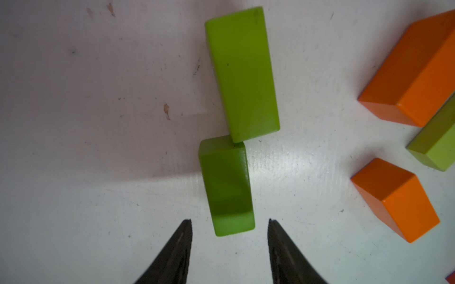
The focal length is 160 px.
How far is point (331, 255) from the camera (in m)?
0.17
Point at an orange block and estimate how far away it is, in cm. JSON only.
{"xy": [389, 187], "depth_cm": 11.9}
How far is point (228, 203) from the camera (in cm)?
10.6
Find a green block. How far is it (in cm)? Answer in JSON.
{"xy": [236, 32], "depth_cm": 7.8}
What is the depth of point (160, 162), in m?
0.12
